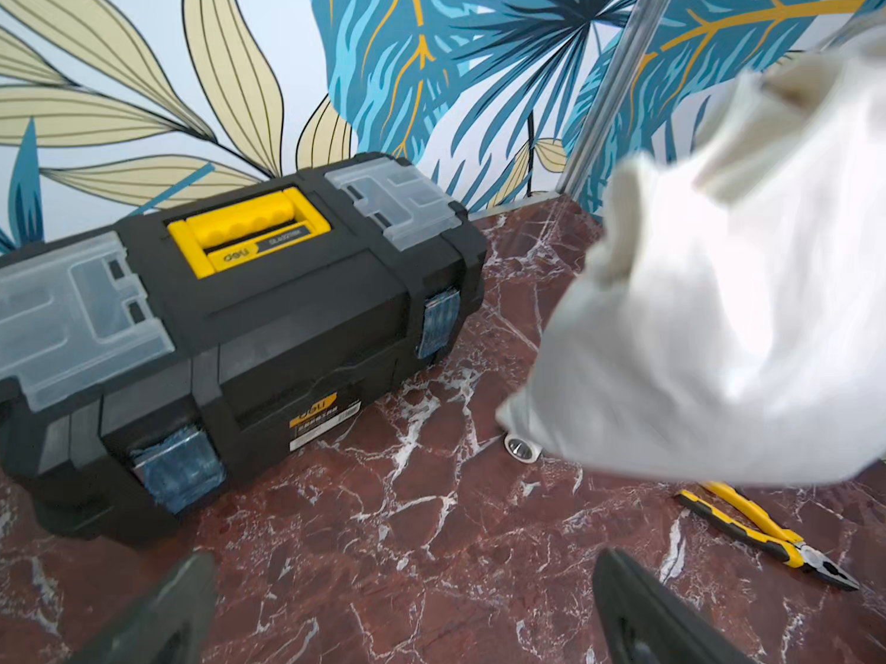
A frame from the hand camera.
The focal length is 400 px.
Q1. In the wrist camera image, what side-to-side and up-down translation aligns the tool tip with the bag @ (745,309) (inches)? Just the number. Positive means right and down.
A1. [+4.0, -1.7]

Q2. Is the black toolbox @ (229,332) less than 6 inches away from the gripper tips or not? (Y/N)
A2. N

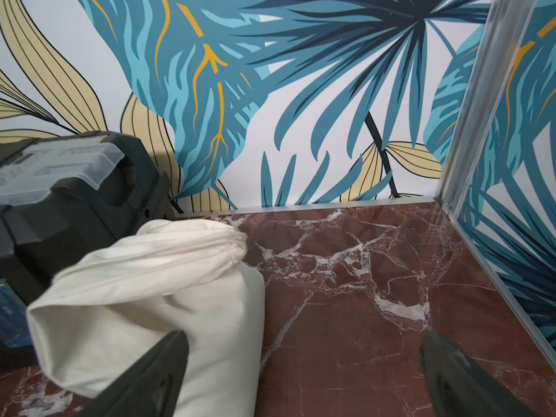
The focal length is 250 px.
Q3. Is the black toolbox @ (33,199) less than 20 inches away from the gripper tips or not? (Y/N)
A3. Y

